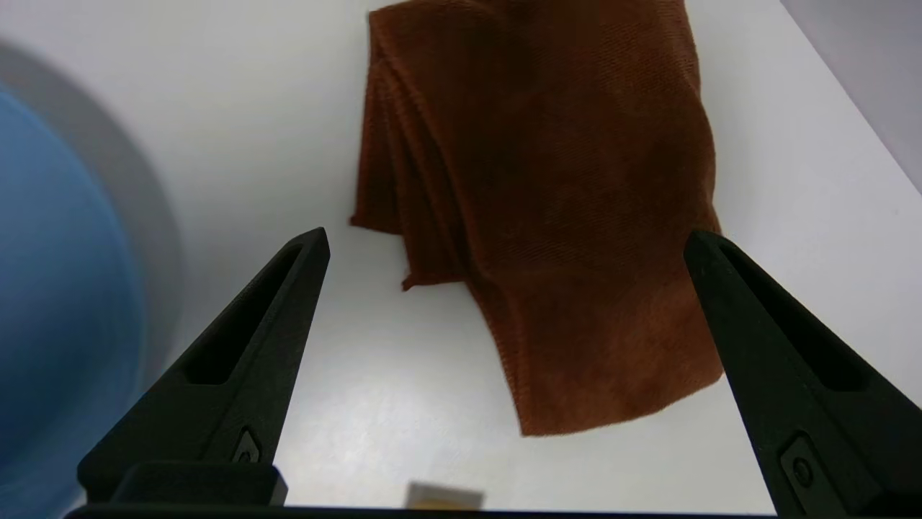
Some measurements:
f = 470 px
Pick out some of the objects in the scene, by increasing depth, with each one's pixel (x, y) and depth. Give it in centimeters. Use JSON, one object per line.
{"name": "blue bowl", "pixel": [73, 334], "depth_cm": 18.2}
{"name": "brown cloth", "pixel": [554, 160], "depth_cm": 19.4}

